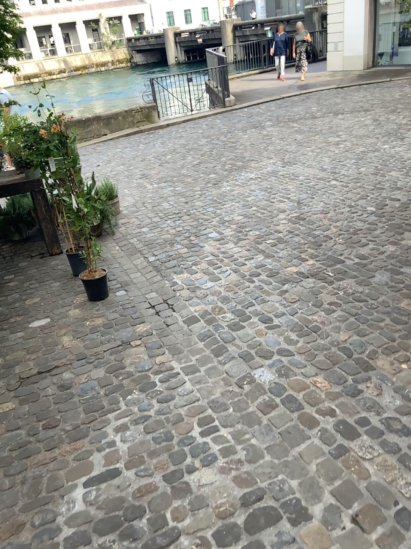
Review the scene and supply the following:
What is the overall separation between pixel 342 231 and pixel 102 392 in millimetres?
2475

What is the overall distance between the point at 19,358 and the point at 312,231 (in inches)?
100

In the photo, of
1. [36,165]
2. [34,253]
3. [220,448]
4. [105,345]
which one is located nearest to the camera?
[220,448]

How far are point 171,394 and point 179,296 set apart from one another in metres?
1.07

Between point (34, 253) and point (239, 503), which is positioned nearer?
point (239, 503)

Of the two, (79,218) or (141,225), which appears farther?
(141,225)

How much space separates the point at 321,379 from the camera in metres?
2.25

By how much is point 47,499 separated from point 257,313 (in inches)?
62.8

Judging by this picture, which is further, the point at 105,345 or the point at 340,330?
the point at 105,345

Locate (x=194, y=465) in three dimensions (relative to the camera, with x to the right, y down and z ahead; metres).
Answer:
(-0.04, 0.81, 1.88)

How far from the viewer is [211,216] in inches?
184

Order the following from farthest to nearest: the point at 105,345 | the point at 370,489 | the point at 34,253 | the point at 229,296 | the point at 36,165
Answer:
the point at 34,253, the point at 36,165, the point at 229,296, the point at 105,345, the point at 370,489

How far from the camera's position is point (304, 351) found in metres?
2.48

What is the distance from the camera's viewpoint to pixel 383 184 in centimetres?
482

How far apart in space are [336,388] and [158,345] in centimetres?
108

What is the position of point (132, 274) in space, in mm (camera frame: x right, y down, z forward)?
(-591, 49, 3746)

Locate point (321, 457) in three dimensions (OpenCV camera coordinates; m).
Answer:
(0.47, 0.76, 1.84)

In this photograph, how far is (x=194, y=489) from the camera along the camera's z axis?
177 centimetres

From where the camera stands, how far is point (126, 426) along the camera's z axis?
2131 millimetres

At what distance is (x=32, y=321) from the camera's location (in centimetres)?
321

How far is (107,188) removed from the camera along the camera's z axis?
330 cm

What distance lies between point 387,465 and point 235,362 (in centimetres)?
94

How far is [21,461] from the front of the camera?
6.59 ft
